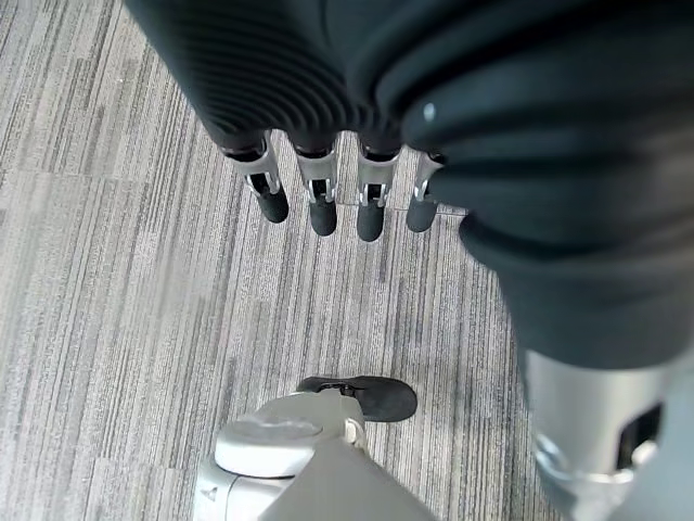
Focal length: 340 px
* **lens-to-point at (396, 361) distance:** 48.6 centimeters
* **lens-to-point at (158, 189) distance:** 53.6 centimeters
* **lens-to-point at (325, 477) distance:** 15.4 centimeters
* **lens-to-point at (191, 328) distance:** 50.4 centimeters
* **lens-to-point at (279, 143) distance:** 54.1 centimeters
* **lens-to-point at (99, 255) distance:** 52.4 centimeters
